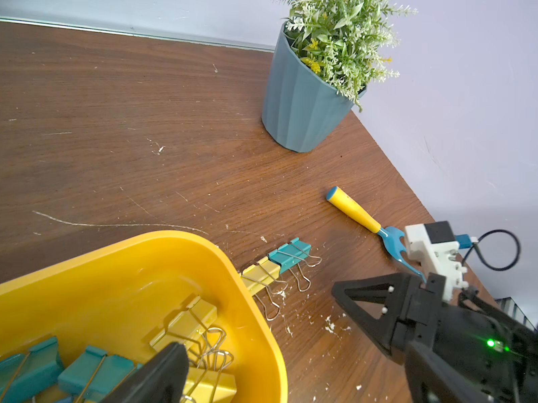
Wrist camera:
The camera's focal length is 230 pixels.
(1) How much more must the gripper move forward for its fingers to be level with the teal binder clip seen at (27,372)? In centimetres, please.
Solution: about 2.6 cm
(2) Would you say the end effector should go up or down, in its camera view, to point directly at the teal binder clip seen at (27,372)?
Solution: down
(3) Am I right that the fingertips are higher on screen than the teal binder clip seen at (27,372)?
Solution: yes
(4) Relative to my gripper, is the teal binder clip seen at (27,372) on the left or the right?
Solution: left
